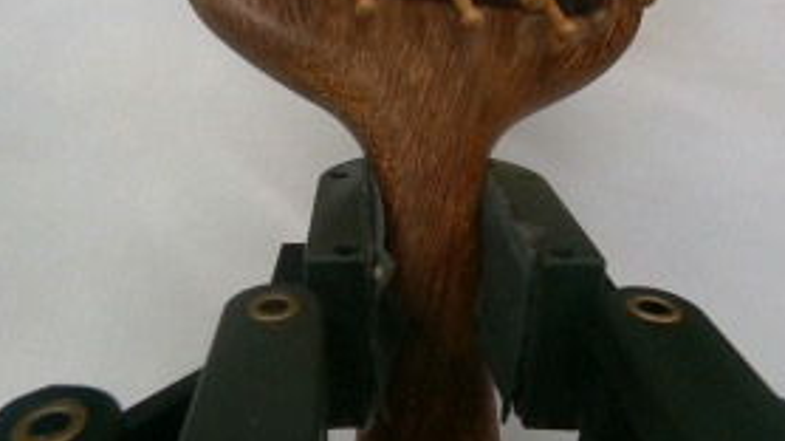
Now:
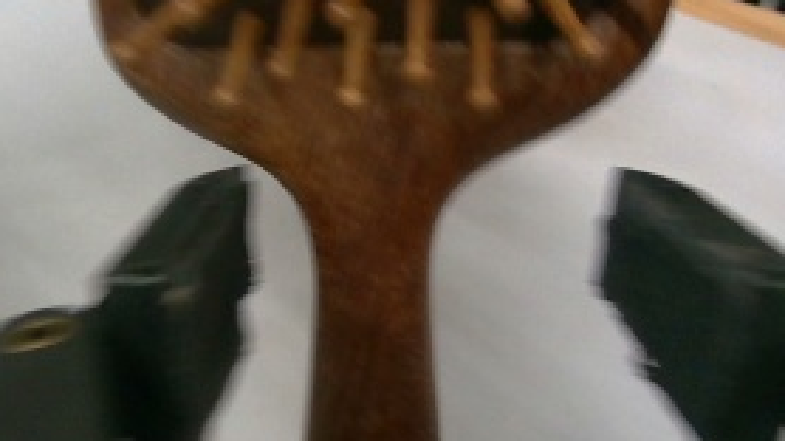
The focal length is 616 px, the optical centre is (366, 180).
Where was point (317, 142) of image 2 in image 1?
moved
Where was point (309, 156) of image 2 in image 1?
moved
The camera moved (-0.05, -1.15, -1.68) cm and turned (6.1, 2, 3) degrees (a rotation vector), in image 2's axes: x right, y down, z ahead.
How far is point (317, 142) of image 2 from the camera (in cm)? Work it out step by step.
In image 1: it moved, so can't triangulate
Depth by eye ≈ 8.8 cm
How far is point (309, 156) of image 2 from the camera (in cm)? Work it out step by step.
In image 1: it moved, so can't triangulate
Depth by eye ≈ 8.8 cm
